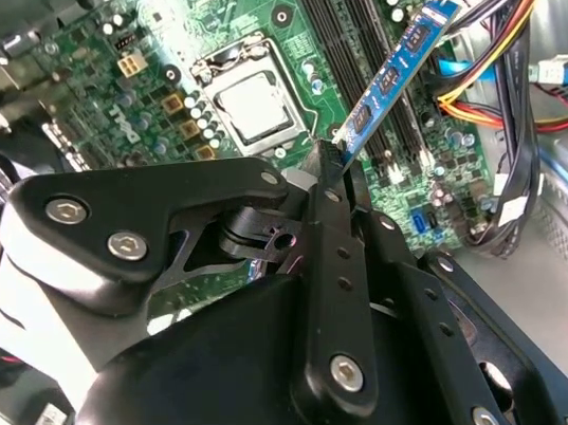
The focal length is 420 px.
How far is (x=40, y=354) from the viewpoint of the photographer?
0.078 metres

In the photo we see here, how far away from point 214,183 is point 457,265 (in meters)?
0.075

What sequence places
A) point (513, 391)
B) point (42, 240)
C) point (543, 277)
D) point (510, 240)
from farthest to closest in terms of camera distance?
point (543, 277) > point (510, 240) > point (513, 391) > point (42, 240)

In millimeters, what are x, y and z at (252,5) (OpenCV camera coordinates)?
(-17, -114, 227)

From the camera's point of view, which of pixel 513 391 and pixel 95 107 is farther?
pixel 95 107

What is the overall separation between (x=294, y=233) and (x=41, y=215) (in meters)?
0.065

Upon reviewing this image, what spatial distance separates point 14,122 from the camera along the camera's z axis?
20.9 centimetres

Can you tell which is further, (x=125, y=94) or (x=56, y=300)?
(x=125, y=94)

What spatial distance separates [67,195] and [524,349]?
0.104 meters

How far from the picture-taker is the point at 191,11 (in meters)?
0.231

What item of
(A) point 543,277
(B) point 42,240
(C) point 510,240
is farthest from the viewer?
(A) point 543,277

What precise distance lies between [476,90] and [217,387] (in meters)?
0.244

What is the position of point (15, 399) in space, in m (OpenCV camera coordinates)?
(-0.115, 0.080, 0.185)

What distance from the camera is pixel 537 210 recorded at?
0.867ft

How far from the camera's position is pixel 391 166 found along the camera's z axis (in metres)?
0.255

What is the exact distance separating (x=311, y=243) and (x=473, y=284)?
0.052 meters

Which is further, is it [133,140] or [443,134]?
[133,140]

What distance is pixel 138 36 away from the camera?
0.792ft

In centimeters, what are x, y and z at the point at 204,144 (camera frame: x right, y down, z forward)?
(-5.1, -4.4, 27.1)

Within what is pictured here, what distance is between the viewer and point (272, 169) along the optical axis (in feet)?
0.408

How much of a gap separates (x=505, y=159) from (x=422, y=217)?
0.074m

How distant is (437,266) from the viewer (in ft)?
0.384

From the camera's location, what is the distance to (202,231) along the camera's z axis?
0.339 ft
